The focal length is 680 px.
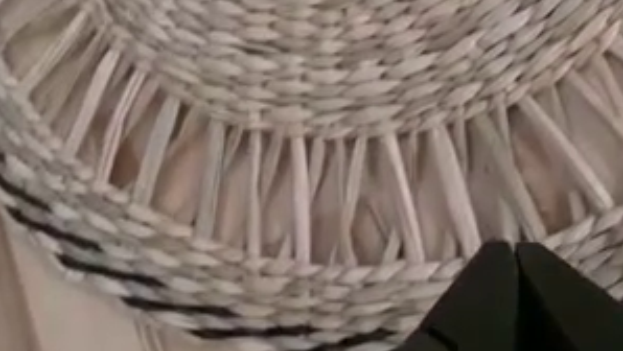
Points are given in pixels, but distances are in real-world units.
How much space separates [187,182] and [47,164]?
0.052 m

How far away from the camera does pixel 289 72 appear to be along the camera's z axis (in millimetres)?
201

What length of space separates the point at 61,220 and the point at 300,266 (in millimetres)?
84

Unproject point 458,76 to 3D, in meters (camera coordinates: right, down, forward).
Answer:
(0.039, -0.026, 0.177)

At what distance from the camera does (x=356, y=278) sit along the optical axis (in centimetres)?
18.6

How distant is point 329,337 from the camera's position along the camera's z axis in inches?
7.41

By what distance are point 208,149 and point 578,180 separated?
108 mm

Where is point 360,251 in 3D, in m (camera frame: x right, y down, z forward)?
(0.014, 0.021, 0.189)

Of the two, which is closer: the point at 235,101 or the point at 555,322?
the point at 555,322

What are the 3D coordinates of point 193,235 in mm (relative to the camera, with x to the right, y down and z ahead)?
(-33, 17, 212)

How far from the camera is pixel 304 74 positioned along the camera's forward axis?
198mm

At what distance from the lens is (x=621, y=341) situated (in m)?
0.066

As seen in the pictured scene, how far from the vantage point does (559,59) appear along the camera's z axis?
16.5 centimetres

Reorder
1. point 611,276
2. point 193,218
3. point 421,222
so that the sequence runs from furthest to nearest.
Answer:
point 193,218, point 421,222, point 611,276

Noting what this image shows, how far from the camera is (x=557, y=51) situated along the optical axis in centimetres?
16.5

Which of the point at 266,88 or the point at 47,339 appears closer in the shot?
the point at 266,88

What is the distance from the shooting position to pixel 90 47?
0.236 m

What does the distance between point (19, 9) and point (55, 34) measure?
0.064 feet

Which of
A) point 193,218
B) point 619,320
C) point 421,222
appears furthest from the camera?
point 193,218

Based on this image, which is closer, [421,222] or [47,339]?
[421,222]

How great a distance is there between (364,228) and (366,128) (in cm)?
2.8

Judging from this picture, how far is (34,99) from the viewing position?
0.798ft

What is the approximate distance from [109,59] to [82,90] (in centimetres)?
1.4
